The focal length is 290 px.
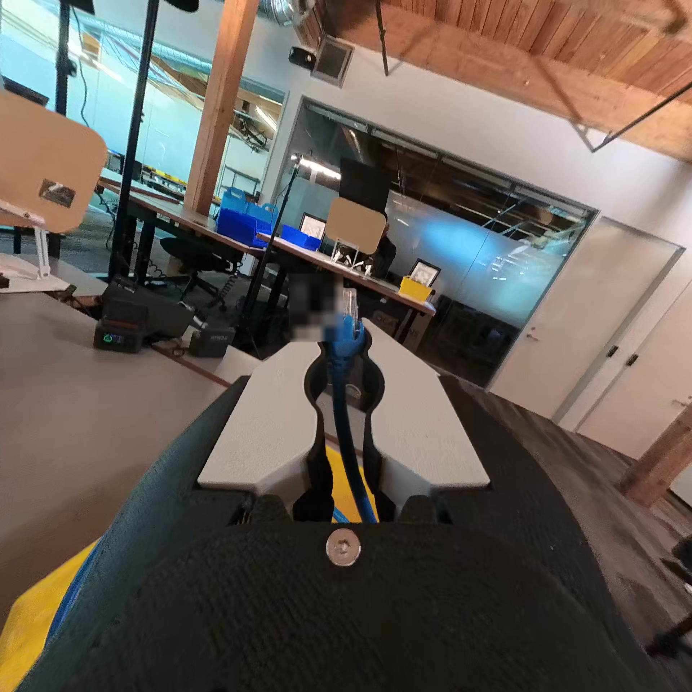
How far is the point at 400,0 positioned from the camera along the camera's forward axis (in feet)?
9.833

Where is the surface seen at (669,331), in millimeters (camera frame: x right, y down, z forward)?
(3724, -172, 3346)

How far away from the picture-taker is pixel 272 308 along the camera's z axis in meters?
2.303

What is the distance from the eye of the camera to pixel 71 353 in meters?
0.532

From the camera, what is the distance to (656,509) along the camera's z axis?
2.626 meters

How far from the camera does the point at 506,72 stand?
119.30 inches

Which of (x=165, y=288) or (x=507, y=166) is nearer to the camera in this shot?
(x=165, y=288)

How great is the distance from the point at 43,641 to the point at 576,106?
460.8 cm

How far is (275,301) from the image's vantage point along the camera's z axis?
228.3 centimetres

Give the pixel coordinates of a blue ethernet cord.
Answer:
(348, 430)

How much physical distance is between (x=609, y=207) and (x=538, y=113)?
1.281 m

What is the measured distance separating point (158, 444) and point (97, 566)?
46.0cm

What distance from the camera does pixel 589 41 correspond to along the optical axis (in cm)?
259.5

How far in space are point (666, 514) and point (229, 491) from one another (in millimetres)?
4106

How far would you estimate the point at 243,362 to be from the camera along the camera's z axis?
0.749 metres

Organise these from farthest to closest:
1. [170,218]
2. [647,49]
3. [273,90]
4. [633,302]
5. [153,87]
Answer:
[153,87] → [273,90] → [633,302] → [647,49] → [170,218]

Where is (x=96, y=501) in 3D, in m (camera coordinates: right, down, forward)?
(-0.284, 0.178, 0.331)

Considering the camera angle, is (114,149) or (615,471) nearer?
(615,471)
